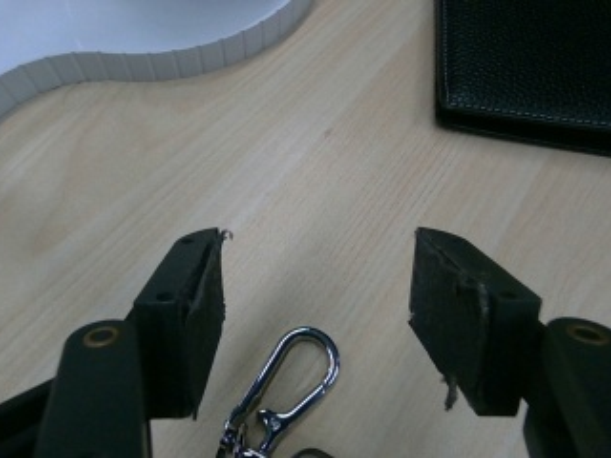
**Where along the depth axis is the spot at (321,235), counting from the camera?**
6.1 inches

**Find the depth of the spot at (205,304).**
3.3 inches

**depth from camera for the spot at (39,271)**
5.5 inches

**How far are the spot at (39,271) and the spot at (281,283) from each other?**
3.4 inches

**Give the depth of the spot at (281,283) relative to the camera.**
5.8 inches

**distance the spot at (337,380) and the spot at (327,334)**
0.6 inches

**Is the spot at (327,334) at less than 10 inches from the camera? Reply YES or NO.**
YES

